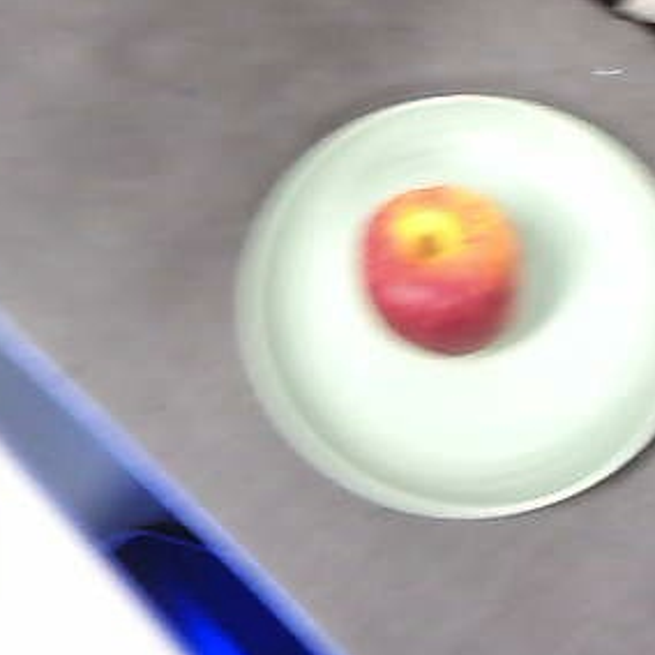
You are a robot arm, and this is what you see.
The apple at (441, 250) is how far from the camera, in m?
0.428 m.
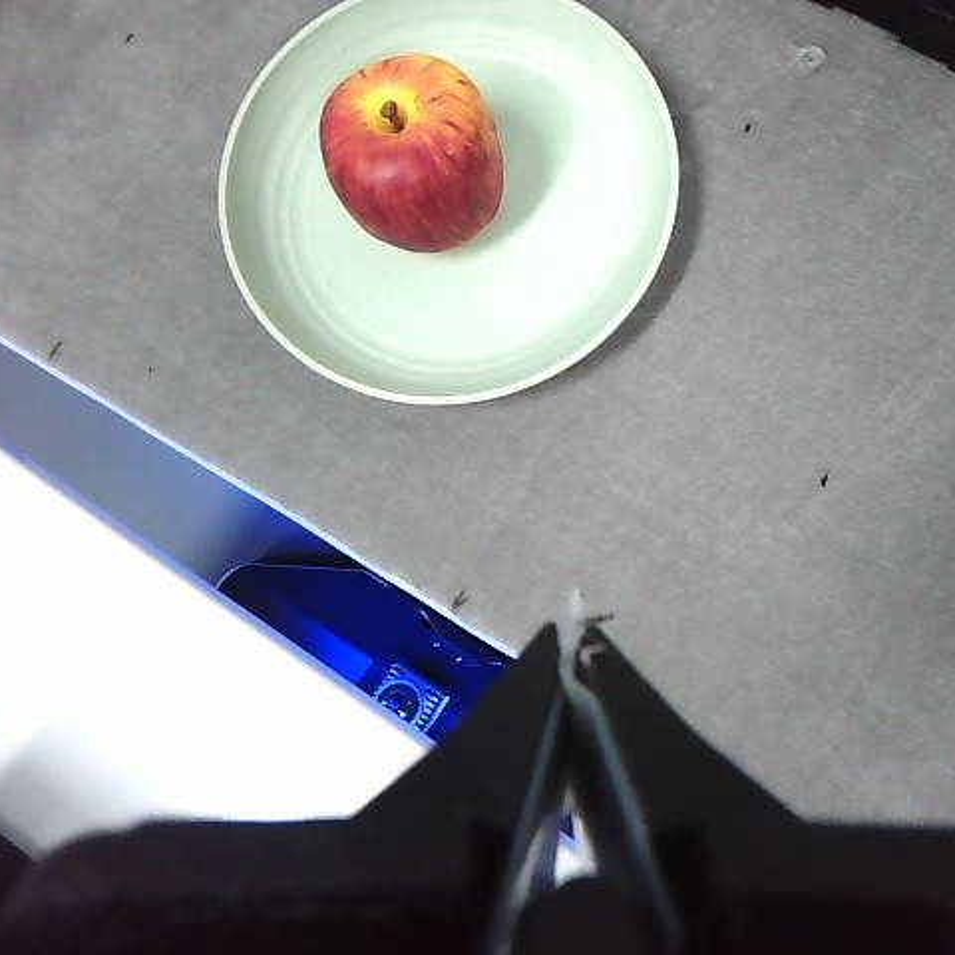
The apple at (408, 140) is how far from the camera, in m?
0.341 m.
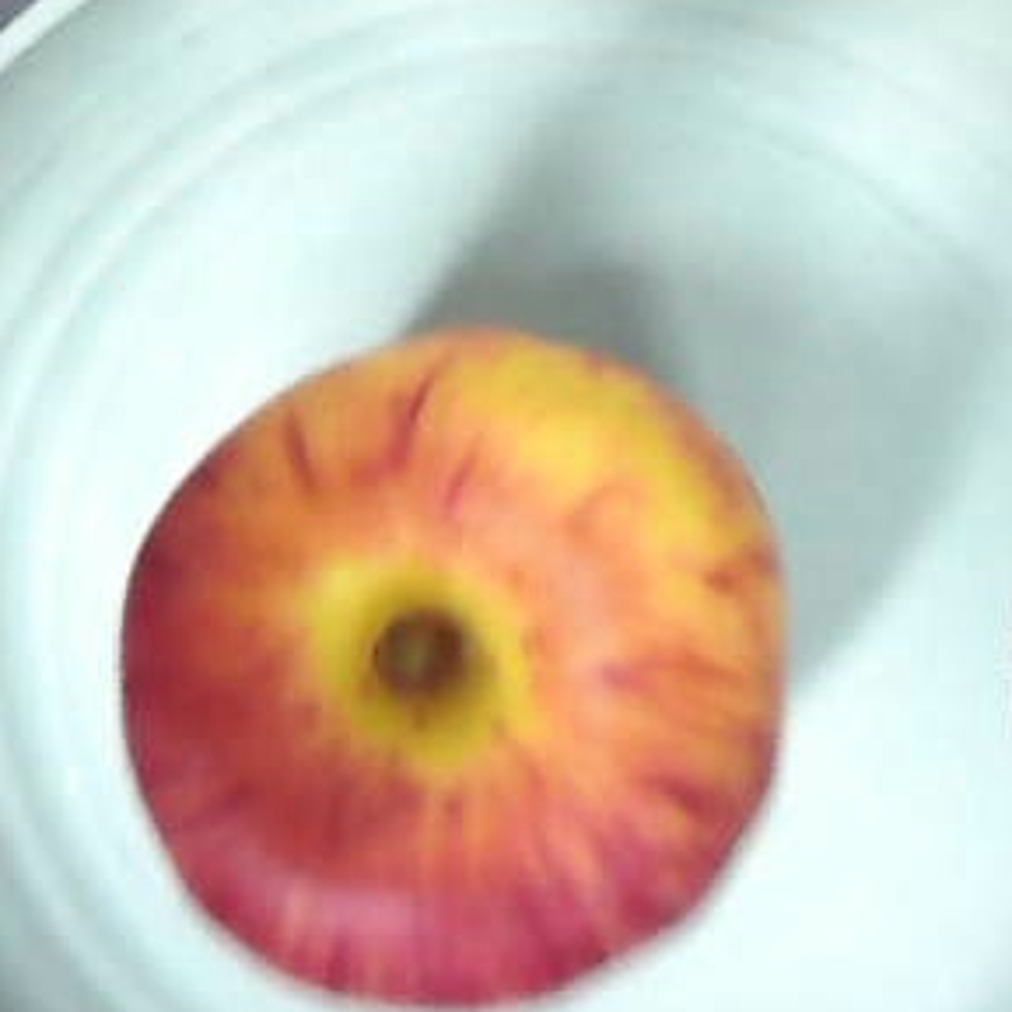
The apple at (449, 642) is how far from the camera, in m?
0.149 m.
